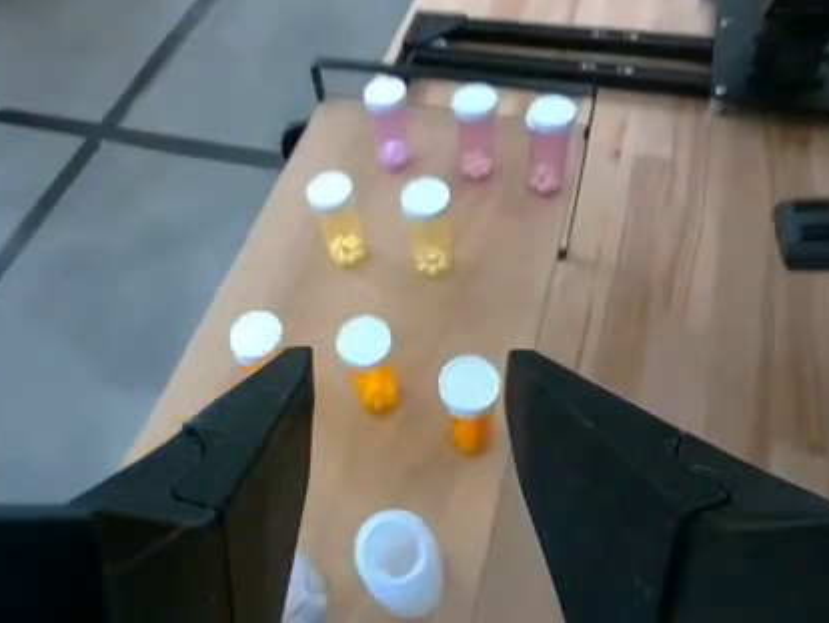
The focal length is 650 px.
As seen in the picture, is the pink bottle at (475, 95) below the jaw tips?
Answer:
No.
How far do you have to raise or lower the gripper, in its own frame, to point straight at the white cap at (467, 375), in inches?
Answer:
Move the gripper 3.4 in down.
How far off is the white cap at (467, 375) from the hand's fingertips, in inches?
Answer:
My estimate: 7.1 in.
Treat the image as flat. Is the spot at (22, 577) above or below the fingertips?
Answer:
The spot at (22, 577) appears below the fingertips in the image.
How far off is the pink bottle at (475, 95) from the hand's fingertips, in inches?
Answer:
My estimate: 12.4 in.
